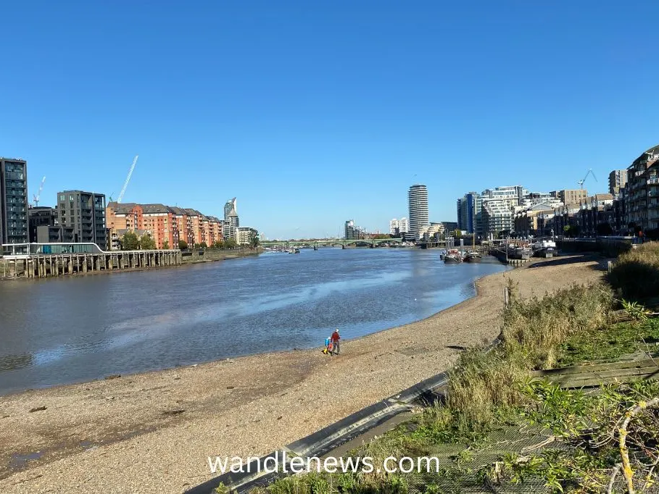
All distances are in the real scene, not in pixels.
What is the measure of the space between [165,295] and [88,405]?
47072mm

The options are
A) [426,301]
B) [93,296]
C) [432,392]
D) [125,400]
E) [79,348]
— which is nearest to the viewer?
[432,392]

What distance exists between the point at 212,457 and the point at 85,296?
61.6 metres

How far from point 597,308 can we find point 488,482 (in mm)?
12512

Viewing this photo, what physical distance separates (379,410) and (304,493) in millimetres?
4227

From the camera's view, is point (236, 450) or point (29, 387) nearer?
point (236, 450)

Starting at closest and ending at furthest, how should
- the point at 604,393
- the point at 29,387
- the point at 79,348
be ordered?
the point at 604,393, the point at 29,387, the point at 79,348

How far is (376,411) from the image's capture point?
11.1 m

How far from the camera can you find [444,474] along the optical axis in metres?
7.39

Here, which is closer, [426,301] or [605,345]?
[605,345]

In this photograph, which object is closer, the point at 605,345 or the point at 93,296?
the point at 605,345

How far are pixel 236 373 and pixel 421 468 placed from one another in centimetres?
1559

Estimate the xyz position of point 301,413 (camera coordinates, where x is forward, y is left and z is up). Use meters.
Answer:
(14.29, 0.77, -4.54)

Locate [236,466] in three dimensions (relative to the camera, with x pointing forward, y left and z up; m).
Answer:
(9.61, 1.71, -4.05)

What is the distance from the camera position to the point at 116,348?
31.1 m

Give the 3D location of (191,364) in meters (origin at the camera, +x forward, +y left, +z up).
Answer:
(25.52, 6.73, -5.76)

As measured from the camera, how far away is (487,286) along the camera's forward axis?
183 ft

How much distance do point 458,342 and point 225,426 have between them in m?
12.7

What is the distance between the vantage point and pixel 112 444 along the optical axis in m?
13.9

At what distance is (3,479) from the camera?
39.8 ft

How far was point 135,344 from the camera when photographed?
32.0 metres

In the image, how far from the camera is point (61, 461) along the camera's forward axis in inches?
501

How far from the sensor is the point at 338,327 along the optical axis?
35945 mm
